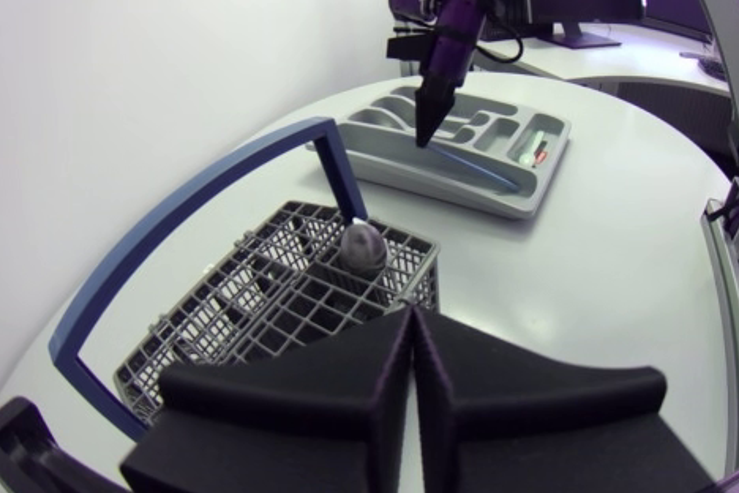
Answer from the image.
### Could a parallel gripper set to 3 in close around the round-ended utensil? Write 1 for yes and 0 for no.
1

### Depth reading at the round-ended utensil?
approximately 9 in

